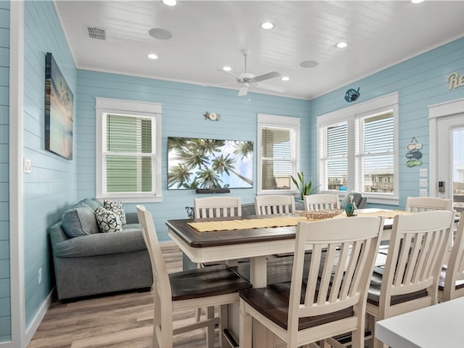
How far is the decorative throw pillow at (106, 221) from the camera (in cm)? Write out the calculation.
Edges: (95, 219), (120, 219)
Actual size ≈ 27.8 cm
Size in pixels = 120 - 95 = 25 px
Focal length ≈ 310 px
Distance = focal length * actual size / size in pixels = 310 * 27.8 / 25 = 344.7 cm
